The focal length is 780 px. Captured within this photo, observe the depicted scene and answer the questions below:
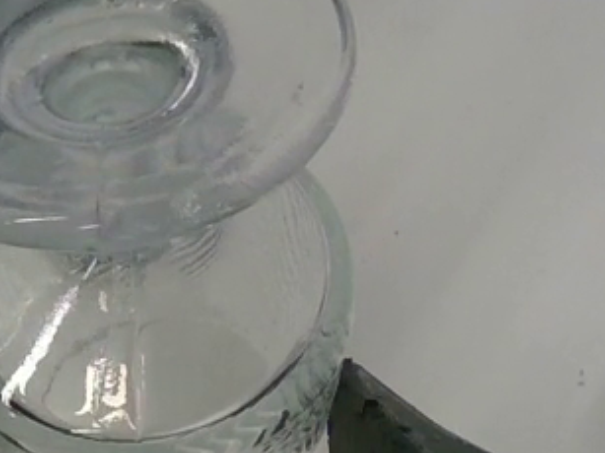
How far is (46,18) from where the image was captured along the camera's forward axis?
9.9 centimetres

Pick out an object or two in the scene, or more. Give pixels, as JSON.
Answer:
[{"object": "upside-down wine glass", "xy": [119, 172]}]

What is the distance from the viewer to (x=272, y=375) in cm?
11.8

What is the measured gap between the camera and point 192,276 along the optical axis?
11.4cm

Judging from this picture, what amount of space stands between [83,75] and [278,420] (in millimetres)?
60

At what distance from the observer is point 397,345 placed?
370mm

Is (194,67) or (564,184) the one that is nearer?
(194,67)

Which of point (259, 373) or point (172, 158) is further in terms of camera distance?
point (259, 373)

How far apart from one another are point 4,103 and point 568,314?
0.336m

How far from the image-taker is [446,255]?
1.272ft

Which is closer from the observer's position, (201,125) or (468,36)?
(201,125)

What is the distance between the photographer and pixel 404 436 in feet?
0.349

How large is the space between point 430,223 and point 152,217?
12.50 inches

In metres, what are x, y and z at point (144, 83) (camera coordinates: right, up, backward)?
(-0.020, 0.018, -0.096)

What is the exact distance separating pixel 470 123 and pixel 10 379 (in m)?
0.339

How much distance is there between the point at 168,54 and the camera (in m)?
0.098

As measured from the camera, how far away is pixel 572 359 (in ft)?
1.227

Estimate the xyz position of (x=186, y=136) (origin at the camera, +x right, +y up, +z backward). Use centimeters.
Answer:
(-1.4, 1.1, -9.2)
